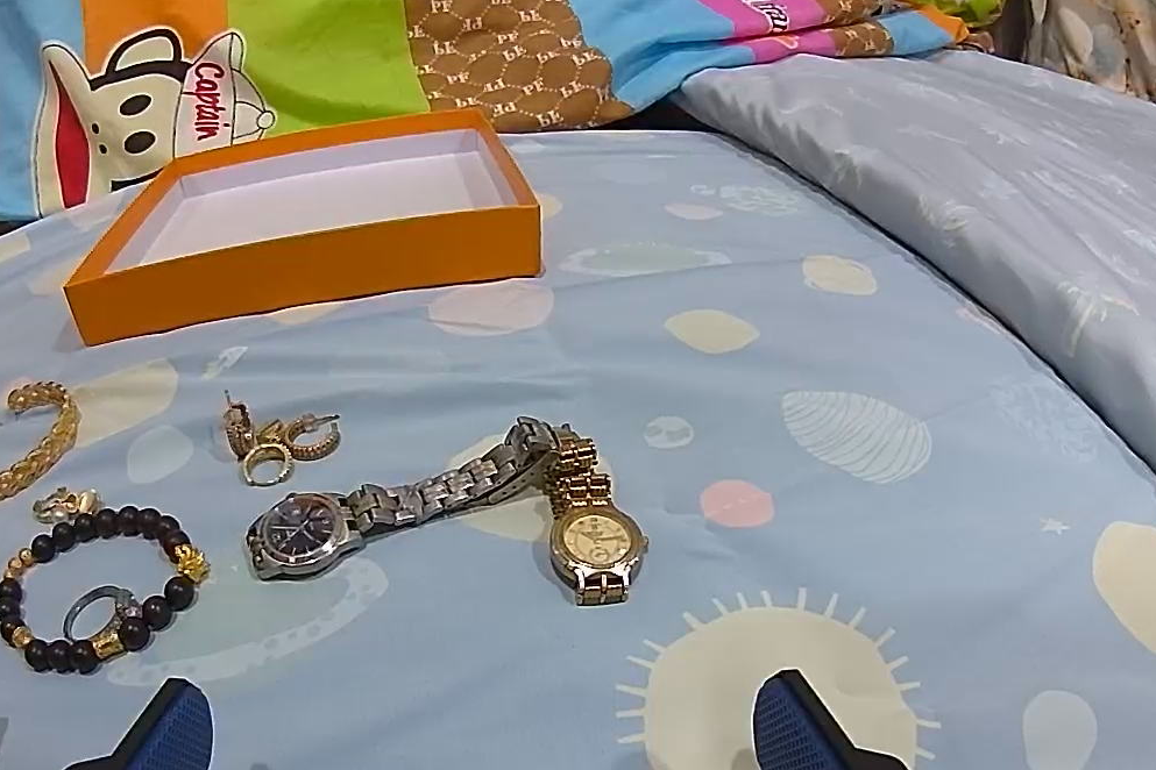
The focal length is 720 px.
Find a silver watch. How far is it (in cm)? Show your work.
Position in the image: (309, 532)
Edge pixels: (246, 552), (550, 453)
Span in pixels = √((550 - 246)² + (552 - 453)²) = 320 px
True span ≈ 8.6 cm
Depth = focal length × true span / span in pixels = 720 × 8.6 / 320 = 19.4 cm
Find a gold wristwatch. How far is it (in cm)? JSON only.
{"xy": [600, 547], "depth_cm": 17.3}
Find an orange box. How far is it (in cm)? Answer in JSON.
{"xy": [277, 212], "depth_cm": 38.6}
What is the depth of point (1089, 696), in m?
0.127
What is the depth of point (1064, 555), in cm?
16.0
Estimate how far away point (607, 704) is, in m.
0.148
